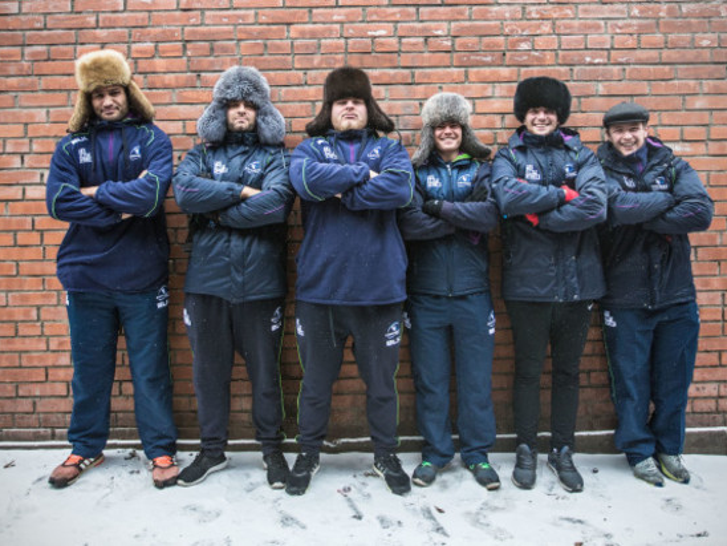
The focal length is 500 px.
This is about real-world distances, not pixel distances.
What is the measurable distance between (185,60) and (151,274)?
1.50 metres

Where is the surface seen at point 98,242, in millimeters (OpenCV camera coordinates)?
(-1611, -186, 3100)

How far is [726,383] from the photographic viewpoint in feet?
11.5

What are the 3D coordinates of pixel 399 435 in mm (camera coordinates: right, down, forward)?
(259, 1144, 3544)

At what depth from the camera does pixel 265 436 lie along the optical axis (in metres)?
3.14

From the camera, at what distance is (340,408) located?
11.6 ft

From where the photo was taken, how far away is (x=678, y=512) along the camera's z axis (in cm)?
275

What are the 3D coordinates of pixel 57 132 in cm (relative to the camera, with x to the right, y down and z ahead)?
(-210, -97, 351)

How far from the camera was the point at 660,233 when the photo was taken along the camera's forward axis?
308cm

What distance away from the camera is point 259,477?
315cm

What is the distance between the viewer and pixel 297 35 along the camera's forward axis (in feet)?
11.3

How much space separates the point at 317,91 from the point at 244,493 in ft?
8.58

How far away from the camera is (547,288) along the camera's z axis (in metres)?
2.98

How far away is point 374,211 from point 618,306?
166cm

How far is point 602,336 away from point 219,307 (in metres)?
2.56

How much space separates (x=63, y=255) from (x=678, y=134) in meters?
4.14

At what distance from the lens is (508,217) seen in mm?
2986

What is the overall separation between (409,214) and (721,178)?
7.50 ft

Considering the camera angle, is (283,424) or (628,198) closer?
(628,198)
